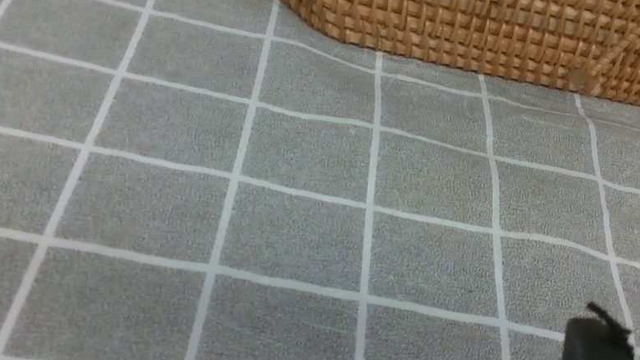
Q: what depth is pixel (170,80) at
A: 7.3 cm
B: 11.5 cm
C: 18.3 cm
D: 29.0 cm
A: D: 29.0 cm
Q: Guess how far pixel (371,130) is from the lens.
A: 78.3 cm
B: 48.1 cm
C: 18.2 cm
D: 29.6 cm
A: D: 29.6 cm
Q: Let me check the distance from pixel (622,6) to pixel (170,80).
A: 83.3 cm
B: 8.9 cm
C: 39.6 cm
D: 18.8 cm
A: D: 18.8 cm
